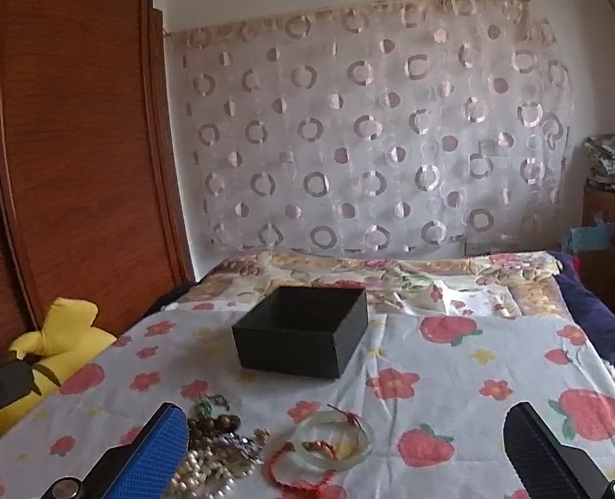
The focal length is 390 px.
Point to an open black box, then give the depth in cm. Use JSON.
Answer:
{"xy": [302, 339], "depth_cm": 40.7}

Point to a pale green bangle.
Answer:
(337,437)

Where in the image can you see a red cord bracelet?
[301,464]

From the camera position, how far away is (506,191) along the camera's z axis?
1992mm

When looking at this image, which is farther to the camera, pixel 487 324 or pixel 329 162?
pixel 329 162

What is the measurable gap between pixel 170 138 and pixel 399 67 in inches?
56.77

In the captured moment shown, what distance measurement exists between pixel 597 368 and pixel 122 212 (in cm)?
133.1

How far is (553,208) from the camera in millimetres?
1928

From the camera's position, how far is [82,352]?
735 mm

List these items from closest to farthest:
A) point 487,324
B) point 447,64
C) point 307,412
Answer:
point 307,412
point 487,324
point 447,64

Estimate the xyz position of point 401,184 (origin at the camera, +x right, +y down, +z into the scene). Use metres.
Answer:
(0.524, -0.377, 2.149)

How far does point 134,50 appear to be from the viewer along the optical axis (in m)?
1.22

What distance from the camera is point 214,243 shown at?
2528 millimetres

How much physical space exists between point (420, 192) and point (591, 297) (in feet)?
4.11

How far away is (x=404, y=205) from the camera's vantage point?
2.18m

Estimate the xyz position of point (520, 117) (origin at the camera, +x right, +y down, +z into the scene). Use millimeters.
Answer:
(1151, -778, 1845)

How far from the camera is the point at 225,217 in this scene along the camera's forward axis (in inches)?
96.83

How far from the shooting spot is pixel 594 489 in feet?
0.17

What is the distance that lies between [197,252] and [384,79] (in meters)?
1.61
